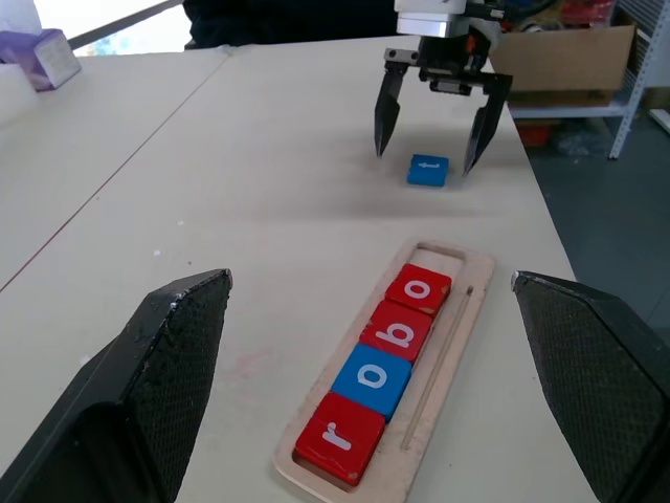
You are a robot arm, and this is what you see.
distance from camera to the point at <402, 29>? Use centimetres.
27 cm
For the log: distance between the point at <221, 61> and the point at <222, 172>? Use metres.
0.34 m
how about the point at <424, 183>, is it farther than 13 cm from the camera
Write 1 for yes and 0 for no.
1
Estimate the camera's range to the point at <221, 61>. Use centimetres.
61 cm
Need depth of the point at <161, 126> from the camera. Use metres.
0.45 m
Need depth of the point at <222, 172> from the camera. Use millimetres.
363 mm
